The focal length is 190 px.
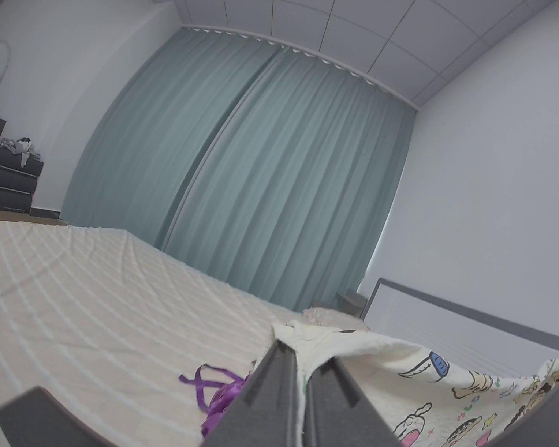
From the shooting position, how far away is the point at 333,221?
162.0 centimetres

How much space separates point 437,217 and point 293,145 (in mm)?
1298

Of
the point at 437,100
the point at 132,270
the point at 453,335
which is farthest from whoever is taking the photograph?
the point at 437,100

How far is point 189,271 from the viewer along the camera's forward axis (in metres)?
1.13

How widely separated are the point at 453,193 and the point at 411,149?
0.99 m

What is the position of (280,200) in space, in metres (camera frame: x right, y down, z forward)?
(0.010, -0.192, 1.589)

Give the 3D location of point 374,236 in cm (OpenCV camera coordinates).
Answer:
(88.1, 11.4, 163.2)

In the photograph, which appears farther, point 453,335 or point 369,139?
point 369,139

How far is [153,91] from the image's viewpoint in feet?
5.44

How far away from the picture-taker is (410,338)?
74.1cm

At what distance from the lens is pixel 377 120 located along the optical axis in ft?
5.66

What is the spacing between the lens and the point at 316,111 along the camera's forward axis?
170.1cm

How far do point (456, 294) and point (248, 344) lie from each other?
96.1 centimetres

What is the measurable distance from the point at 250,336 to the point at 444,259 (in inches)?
41.84

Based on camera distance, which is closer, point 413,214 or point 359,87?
point 413,214

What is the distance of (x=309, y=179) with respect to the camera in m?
1.62

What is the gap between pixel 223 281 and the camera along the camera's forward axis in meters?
1.50

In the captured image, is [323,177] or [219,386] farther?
[323,177]

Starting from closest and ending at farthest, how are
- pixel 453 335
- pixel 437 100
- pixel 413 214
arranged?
pixel 453 335, pixel 413 214, pixel 437 100

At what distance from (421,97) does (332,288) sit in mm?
2364

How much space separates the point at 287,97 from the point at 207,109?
78.3cm

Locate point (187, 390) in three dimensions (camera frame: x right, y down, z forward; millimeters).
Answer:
(-226, 379, 323)

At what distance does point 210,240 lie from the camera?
1.54 m
